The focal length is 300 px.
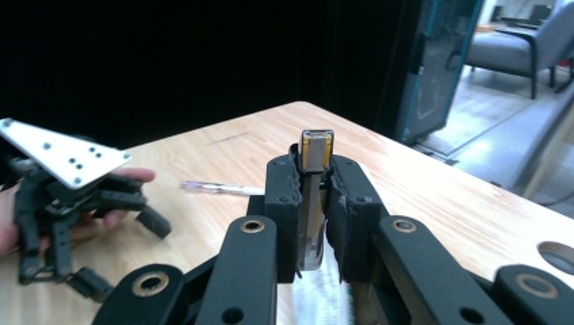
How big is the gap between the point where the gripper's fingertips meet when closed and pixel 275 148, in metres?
0.415

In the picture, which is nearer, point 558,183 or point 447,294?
point 447,294

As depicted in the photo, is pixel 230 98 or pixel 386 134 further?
pixel 386 134

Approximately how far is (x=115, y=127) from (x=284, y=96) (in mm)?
771

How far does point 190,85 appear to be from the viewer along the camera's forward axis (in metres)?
1.106

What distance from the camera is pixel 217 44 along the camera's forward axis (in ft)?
3.648

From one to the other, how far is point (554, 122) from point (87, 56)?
1821 millimetres

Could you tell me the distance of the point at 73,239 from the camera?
12.71 inches

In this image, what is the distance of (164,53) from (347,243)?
43.05 inches

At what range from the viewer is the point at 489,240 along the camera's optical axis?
1.127ft

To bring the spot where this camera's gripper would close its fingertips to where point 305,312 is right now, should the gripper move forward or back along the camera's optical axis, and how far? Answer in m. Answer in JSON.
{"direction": "forward", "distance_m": 0.150}

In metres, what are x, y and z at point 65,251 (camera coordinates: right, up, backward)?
(-0.191, -0.077, -0.253)

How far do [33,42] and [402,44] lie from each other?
127.4 centimetres

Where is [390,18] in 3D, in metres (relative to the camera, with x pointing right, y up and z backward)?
(0.428, 0.591, -1.202)

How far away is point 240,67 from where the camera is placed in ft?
3.998

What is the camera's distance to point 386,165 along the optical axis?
0.478 metres

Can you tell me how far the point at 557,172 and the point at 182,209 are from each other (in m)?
1.973

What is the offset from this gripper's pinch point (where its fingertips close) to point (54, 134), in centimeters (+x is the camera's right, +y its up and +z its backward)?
(-20.0, 2.9, -12.9)

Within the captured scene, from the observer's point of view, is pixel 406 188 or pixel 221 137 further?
pixel 221 137

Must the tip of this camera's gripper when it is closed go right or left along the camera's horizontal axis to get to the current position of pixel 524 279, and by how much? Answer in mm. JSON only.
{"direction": "right", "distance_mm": 36}

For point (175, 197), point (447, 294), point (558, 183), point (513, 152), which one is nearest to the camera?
point (447, 294)

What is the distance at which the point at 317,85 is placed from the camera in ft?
4.962

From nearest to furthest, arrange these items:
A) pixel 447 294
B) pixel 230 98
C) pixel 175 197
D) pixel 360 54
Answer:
pixel 447 294
pixel 175 197
pixel 230 98
pixel 360 54

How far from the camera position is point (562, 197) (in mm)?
1411

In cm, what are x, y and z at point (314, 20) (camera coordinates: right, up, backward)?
(13.1, 65.2, -135.4)

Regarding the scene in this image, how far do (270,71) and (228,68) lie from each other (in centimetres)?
22.3

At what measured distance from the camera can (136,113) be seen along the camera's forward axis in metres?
1.015
